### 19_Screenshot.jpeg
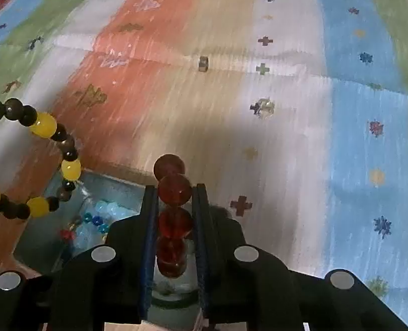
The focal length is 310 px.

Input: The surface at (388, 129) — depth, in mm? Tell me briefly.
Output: The depth is 310 millimeters.
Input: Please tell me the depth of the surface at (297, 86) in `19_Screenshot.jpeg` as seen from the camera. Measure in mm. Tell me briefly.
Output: About 342 millimeters.
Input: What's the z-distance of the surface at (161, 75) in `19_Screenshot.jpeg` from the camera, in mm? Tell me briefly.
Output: The camera is 358 millimeters from the surface at (161, 75) in `19_Screenshot.jpeg`.
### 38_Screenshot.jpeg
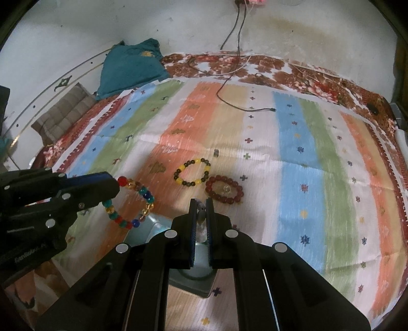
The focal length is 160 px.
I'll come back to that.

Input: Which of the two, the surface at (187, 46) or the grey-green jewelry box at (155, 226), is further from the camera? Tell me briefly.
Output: the surface at (187, 46)
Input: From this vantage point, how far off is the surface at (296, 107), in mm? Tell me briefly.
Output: 483 millimeters.
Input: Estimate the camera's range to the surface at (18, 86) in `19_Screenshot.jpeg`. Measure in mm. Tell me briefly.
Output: 354 millimeters, roughly.
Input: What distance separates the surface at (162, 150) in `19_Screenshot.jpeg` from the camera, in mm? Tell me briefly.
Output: About 309 millimeters.
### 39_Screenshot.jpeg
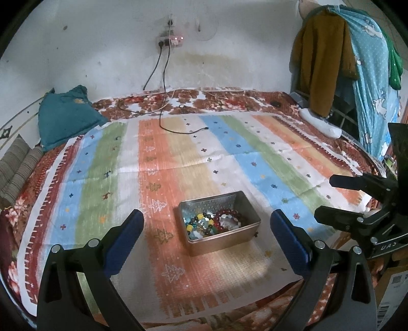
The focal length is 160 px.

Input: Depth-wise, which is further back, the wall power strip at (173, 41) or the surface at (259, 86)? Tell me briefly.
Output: The surface at (259, 86) is further away.
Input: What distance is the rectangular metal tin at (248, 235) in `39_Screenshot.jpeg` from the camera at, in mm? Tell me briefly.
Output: Around 286 millimeters.
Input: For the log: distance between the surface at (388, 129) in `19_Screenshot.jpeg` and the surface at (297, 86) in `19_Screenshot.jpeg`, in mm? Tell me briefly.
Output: Roughly 122 millimeters.
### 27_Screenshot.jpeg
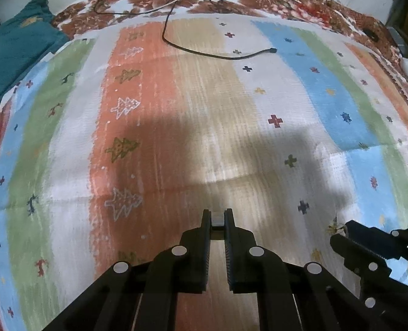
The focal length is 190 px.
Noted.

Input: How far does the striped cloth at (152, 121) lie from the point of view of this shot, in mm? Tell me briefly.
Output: Estimated at 222 millimeters.
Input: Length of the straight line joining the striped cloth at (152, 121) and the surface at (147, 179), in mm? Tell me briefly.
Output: About 76 millimeters.
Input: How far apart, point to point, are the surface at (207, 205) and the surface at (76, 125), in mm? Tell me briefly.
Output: About 211 millimeters, straight-line.
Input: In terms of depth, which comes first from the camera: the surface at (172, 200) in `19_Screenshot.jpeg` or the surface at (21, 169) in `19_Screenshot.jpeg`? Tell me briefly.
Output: I'd say the surface at (172, 200) in `19_Screenshot.jpeg`.
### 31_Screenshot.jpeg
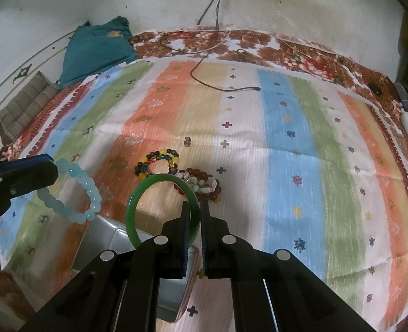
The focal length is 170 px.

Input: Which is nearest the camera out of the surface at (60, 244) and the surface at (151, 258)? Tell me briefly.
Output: The surface at (151, 258) is closer.
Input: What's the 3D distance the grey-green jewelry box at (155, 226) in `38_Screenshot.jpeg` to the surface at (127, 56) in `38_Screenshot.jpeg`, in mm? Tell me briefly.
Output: I'd say 1033 millimeters.
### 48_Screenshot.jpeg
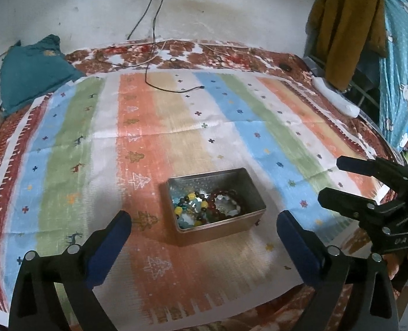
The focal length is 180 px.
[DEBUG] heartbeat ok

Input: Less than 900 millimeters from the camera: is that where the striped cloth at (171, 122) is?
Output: Yes
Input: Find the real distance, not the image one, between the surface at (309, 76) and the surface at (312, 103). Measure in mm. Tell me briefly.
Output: The distance is about 401 millimeters.
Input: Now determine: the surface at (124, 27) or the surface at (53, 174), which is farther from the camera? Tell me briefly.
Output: The surface at (124, 27) is farther.
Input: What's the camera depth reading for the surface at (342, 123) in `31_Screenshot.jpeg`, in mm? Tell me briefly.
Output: Close to 380 millimeters.
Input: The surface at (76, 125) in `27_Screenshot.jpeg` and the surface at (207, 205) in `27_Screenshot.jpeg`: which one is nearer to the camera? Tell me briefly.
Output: the surface at (207, 205) in `27_Screenshot.jpeg`
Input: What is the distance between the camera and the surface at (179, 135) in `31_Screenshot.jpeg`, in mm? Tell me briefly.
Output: About 349 millimeters.
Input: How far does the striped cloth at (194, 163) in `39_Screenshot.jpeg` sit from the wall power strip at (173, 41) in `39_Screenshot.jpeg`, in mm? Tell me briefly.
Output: It comes to 869 millimeters.
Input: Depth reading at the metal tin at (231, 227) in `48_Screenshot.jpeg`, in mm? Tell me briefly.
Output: Close to 268 millimeters.
